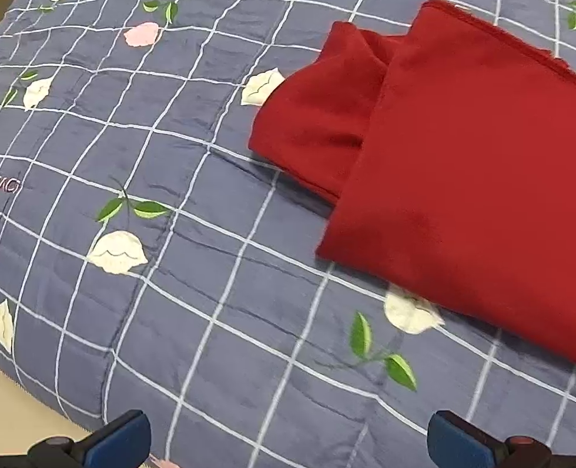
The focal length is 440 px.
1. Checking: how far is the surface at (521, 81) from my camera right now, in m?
Approximately 0.330 metres.
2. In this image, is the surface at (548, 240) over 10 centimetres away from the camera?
Yep
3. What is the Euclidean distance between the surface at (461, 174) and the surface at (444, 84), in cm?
roughly 8.3 centimetres
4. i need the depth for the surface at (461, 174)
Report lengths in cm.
Maybe 30.1 centimetres.
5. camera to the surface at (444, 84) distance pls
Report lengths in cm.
Its depth is about 32.6 centimetres.
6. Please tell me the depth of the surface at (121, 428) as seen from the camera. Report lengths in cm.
The camera is 10.6 centimetres from the surface at (121, 428).
